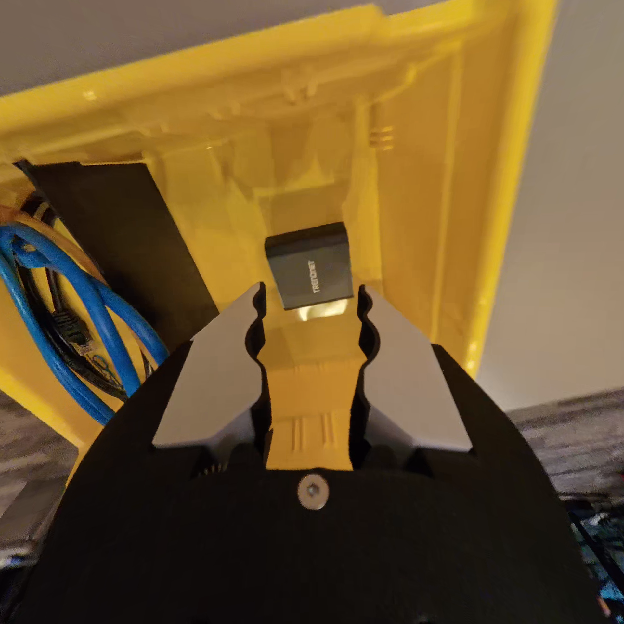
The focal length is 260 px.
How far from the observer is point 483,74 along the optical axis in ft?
0.214

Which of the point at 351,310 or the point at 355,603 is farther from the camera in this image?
the point at 351,310

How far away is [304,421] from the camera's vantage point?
208 millimetres

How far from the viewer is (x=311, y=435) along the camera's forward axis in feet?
0.652

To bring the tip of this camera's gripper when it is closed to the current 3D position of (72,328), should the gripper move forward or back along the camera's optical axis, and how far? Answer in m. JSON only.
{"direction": "forward", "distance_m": 0.047}

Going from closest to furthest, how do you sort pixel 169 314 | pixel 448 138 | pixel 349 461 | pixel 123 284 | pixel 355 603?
pixel 355 603 → pixel 448 138 → pixel 123 284 → pixel 169 314 → pixel 349 461

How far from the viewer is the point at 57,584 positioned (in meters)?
0.042

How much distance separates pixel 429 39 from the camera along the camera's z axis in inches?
2.47

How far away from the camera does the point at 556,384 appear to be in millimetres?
284

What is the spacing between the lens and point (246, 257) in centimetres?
18.5

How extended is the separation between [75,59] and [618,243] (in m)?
0.353

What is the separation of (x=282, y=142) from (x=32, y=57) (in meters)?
0.124

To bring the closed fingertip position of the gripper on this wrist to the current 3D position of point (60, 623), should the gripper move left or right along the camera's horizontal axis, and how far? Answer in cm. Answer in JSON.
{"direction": "left", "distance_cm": 3.5}

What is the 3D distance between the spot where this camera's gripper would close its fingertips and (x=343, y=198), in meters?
0.061

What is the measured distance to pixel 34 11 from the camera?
0.118m

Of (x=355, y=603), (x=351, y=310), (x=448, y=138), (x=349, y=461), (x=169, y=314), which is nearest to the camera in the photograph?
(x=355, y=603)

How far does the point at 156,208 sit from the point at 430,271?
0.501 ft

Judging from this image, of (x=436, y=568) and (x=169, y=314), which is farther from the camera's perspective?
(x=169, y=314)

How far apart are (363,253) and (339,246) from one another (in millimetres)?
35

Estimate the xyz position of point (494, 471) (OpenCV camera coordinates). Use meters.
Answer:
(0.040, 0.035, 0.057)

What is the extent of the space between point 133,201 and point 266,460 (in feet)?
0.610

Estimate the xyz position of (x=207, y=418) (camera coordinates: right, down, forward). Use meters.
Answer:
(-0.027, 0.027, 0.067)

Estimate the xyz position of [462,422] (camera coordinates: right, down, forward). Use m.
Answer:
(0.038, 0.028, 0.067)

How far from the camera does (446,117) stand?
8.3 cm

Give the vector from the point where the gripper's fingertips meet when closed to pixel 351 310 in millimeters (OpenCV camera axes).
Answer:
(32, 13, 63)

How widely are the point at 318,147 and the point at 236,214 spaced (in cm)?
6.4

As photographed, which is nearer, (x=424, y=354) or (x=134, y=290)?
(x=424, y=354)
